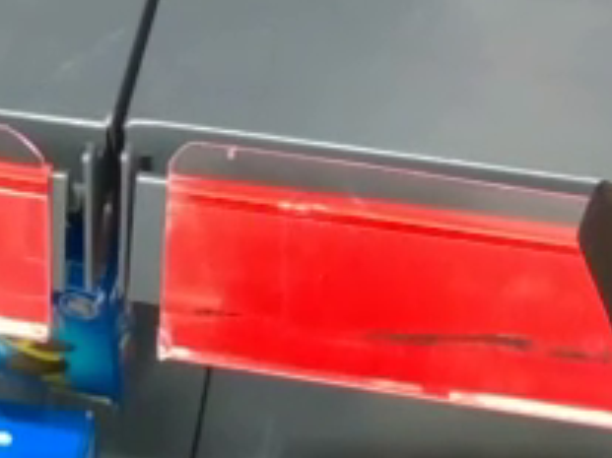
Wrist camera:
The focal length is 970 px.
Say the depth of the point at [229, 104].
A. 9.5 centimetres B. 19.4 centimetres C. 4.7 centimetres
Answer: B
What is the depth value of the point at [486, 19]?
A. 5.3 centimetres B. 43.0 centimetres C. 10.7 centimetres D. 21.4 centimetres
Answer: D
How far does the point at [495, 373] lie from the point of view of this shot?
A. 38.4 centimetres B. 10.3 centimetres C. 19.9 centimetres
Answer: C
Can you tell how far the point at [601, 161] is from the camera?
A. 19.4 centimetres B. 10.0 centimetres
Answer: A
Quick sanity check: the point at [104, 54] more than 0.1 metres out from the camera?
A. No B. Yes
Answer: B
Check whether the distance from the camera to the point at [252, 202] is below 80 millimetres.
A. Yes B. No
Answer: B
